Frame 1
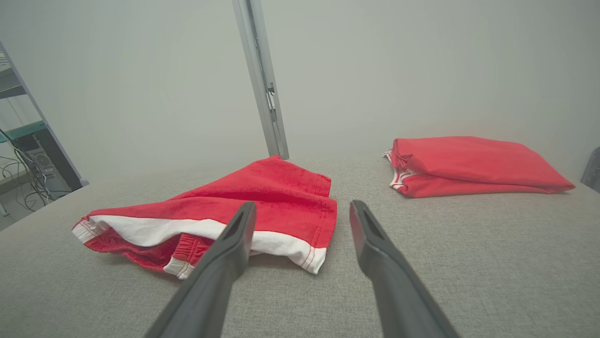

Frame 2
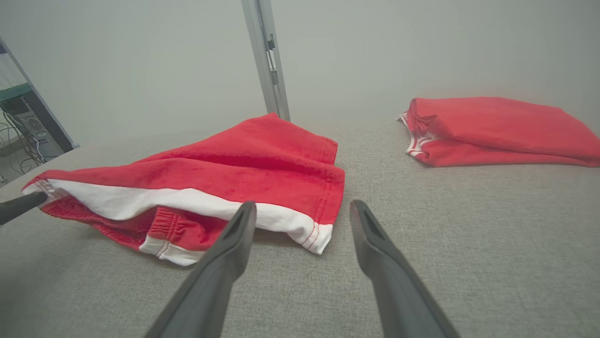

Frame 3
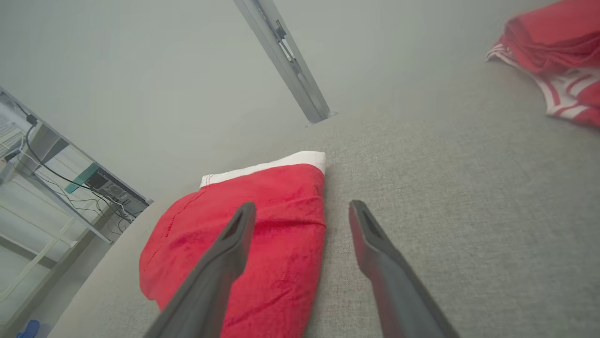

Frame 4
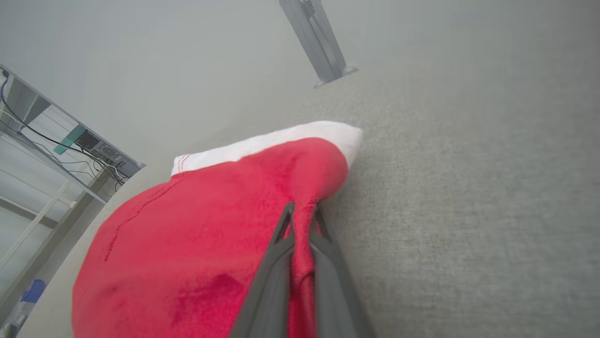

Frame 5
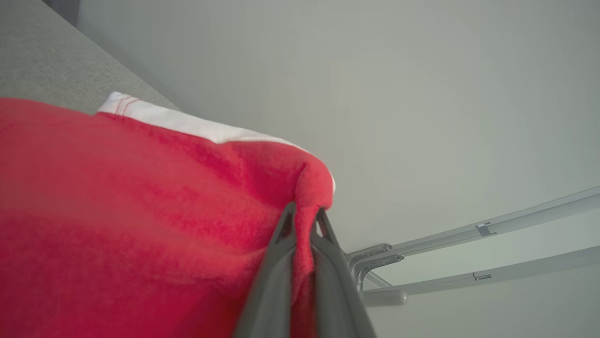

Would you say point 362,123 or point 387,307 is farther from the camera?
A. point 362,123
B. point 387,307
B. point 387,307
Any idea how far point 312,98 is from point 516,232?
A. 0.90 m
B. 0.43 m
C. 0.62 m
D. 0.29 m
C. 0.62 m
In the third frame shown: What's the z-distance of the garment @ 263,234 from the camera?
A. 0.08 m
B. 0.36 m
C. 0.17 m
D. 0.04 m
C. 0.17 m
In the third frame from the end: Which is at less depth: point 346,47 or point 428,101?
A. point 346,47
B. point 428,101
B. point 428,101
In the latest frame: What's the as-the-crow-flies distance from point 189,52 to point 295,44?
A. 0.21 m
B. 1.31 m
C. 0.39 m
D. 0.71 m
A. 0.21 m
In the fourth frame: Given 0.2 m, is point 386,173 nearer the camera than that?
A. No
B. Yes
B. Yes
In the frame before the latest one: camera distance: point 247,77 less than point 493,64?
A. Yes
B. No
B. No
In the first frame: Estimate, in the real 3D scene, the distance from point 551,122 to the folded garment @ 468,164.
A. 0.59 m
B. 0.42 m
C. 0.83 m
A. 0.59 m
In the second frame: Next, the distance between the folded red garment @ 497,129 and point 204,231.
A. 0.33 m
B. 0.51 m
A. 0.33 m
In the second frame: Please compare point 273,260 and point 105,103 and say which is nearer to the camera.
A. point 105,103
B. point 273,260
B. point 273,260
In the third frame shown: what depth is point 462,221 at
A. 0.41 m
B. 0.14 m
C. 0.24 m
B. 0.14 m
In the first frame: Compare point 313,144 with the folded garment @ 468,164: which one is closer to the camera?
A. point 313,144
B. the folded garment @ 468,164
B. the folded garment @ 468,164
